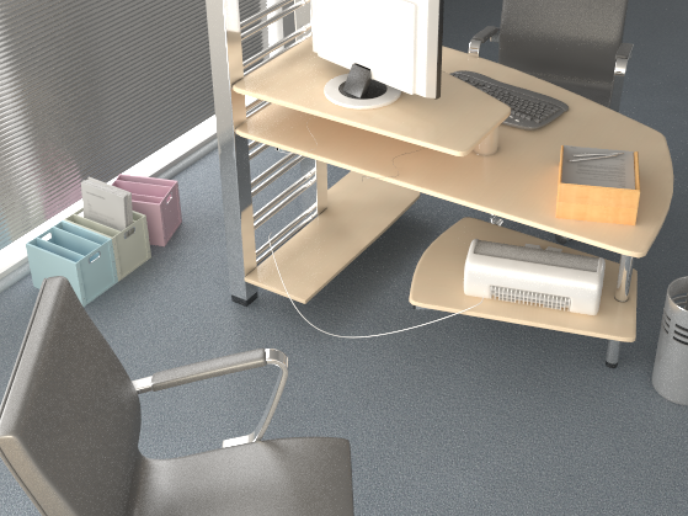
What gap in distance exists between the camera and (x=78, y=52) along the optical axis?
4175 mm

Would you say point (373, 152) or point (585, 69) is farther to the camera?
point (585, 69)

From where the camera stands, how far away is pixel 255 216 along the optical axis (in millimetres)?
3910

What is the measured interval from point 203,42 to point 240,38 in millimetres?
1411

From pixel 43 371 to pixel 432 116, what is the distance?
1561mm

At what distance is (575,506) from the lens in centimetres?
319

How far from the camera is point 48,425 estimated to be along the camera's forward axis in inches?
83.2

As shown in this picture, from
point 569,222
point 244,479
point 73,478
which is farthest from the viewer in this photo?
point 569,222

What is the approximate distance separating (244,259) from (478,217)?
109 cm

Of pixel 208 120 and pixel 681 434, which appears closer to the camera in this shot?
pixel 681 434

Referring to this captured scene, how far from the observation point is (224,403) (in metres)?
3.58

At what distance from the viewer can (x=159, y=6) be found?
4.49 meters

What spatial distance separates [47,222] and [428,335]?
162 cm

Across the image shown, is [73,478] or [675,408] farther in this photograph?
[675,408]

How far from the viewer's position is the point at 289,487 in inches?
99.9

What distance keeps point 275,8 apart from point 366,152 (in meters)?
0.61

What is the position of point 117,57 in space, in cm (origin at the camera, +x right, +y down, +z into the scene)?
(-90, -80, 437)

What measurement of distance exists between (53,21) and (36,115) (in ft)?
1.16

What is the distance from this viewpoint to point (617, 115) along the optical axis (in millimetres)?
3624

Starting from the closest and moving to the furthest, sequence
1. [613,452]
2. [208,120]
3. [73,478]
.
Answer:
[73,478]
[613,452]
[208,120]

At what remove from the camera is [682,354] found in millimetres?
3422

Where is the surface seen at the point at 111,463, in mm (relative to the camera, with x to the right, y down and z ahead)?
(-479, 423, 2311)

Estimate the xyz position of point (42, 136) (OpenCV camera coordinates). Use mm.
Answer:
(-1136, -462, 4159)
